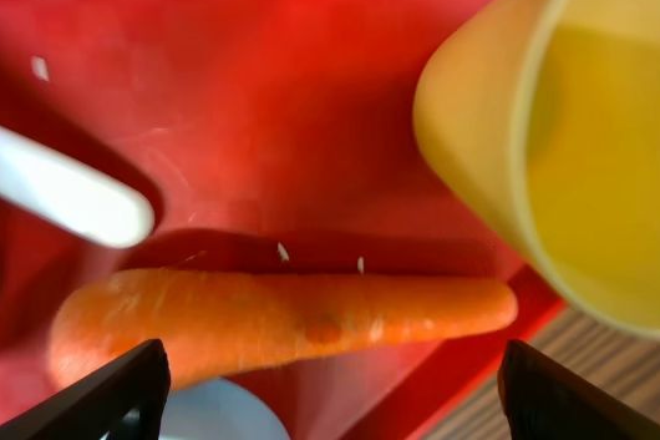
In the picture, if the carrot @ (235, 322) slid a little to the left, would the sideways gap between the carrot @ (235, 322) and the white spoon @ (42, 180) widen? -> no
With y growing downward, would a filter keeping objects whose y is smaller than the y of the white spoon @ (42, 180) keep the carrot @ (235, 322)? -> no
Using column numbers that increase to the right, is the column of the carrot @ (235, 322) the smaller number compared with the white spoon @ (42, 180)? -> no
